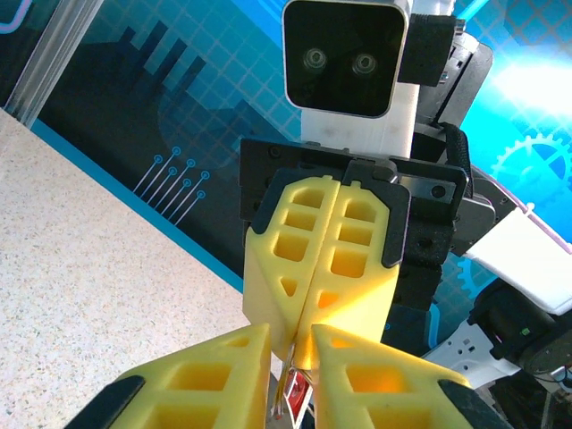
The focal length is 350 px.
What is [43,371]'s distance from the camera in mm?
372

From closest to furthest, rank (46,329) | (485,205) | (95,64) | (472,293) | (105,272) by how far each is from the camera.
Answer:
(485,205) < (46,329) < (105,272) < (95,64) < (472,293)

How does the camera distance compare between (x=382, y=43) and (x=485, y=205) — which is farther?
(x=485, y=205)

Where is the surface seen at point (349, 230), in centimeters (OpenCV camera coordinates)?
(2.1, 0.5, 11.7)

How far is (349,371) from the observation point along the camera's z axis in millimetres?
70

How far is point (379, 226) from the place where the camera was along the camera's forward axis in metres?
0.116

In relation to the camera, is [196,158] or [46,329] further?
[196,158]

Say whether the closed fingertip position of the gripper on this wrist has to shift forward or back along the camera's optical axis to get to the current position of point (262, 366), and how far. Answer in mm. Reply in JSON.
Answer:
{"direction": "back", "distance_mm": 21}

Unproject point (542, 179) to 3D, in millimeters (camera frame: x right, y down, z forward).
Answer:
(494, -67, 662)

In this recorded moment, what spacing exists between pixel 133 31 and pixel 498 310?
714mm

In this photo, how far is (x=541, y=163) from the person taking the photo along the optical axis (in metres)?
0.651

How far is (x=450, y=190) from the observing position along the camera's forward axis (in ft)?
0.495

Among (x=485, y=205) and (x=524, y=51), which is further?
(x=524, y=51)

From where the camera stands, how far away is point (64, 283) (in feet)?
1.518

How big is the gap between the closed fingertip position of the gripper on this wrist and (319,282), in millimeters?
18

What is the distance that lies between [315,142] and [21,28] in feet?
2.103

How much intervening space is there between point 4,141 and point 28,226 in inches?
7.36

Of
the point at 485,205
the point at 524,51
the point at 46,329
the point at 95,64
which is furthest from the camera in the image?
the point at 95,64

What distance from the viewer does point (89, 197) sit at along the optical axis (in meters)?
0.616

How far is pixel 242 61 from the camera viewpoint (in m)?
0.622

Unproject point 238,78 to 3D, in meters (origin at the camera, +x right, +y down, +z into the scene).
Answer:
(-0.087, -0.248, 0.634)

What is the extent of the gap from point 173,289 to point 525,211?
1.710 ft

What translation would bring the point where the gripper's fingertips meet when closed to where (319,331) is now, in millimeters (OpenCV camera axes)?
(7, -6, -10)

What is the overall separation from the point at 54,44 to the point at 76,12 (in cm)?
6.8

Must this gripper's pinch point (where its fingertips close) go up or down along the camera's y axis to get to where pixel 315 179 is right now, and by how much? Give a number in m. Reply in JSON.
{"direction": "up", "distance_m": 0.047}

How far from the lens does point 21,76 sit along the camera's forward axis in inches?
24.46

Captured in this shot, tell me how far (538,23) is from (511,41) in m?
0.043
